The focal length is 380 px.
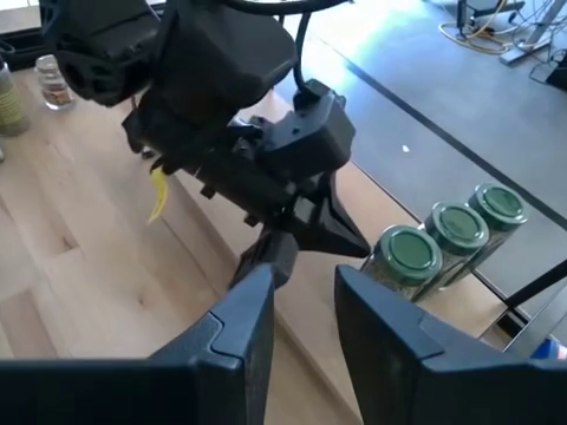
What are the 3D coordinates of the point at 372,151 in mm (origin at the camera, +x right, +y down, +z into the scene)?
(426, -292, 1854)

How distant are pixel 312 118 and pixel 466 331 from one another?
254 mm

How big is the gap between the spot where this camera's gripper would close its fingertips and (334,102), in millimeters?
179

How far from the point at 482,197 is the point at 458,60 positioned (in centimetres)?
269.4

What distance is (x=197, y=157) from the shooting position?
0.269 m

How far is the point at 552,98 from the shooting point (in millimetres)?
2491

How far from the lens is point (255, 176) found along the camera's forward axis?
0.907 feet

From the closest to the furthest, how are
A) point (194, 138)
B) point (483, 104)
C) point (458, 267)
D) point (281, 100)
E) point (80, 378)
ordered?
1. point (80, 378)
2. point (194, 138)
3. point (458, 267)
4. point (281, 100)
5. point (483, 104)

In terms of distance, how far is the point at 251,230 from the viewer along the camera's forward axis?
388mm

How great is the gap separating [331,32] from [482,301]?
8.373ft

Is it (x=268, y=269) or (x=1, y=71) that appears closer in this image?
(x=268, y=269)

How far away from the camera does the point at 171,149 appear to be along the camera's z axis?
26.7 centimetres

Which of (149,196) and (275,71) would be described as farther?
(149,196)

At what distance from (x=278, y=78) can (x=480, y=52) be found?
307.1 cm

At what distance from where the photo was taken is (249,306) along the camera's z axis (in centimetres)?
7.7

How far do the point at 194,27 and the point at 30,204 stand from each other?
1.085 ft

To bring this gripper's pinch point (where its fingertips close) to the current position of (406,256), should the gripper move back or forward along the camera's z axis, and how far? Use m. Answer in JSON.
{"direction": "forward", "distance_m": 0.156}

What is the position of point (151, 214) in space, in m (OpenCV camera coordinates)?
(-0.150, 0.002, 0.431)

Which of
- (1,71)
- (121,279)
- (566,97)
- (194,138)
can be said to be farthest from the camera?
(566,97)

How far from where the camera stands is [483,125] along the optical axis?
2161 mm

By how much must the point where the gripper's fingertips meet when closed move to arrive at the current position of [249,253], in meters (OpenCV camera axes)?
(-0.030, 0.009, 0.152)

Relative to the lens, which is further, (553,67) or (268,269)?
(553,67)

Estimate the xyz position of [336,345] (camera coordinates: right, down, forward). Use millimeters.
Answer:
(45, 114, 330)

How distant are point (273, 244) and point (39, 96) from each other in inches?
18.49

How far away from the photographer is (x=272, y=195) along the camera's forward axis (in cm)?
28.0

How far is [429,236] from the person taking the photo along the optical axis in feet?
0.911

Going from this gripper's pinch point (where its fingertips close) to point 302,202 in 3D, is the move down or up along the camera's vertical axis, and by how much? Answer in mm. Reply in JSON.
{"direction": "up", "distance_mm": 27}
